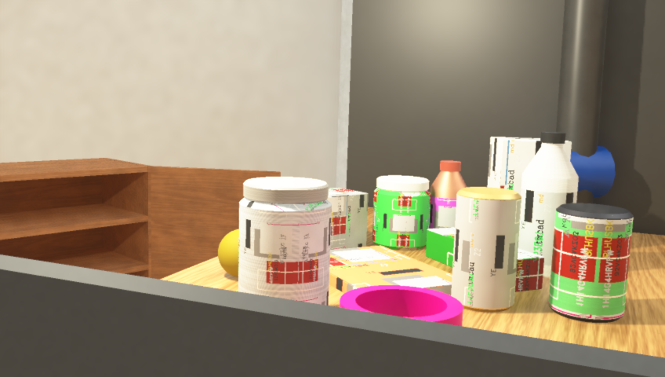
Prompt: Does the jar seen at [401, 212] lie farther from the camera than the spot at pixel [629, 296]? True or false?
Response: True

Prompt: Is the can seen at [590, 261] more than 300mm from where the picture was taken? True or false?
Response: True

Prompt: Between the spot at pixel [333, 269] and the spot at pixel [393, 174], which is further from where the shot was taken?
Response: The spot at pixel [393, 174]

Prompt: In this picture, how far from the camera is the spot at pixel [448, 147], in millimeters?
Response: 1276mm

